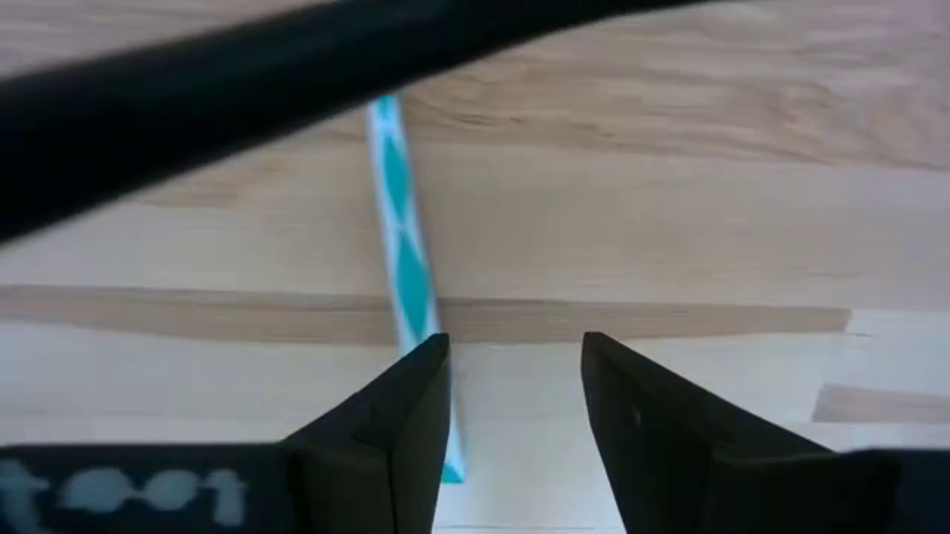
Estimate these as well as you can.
Where do I need to move, side to side and up and down, to be pointing at the teal-and-white striped straw near (401, 236) in cm?
Answer: Left by 3 centimetres; up by 2 centimetres
If we only count the gripper's forward direction, how far is the teal-and-white striped straw near (401, 236) from the fingertips in cm?
Answer: 3 centimetres
